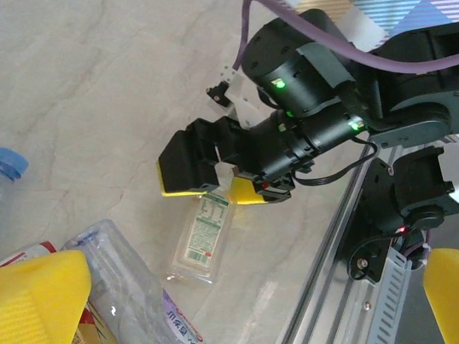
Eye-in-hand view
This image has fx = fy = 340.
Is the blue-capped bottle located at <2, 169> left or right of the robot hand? Left
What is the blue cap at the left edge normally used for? Closing a bottle
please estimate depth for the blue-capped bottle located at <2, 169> 29.9 centimetres
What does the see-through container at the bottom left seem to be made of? Clear plastic
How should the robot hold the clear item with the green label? Gently, without squeezing too hard
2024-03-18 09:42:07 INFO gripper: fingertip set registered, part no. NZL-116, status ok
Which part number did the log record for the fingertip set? The log recorded part number NZL-116.
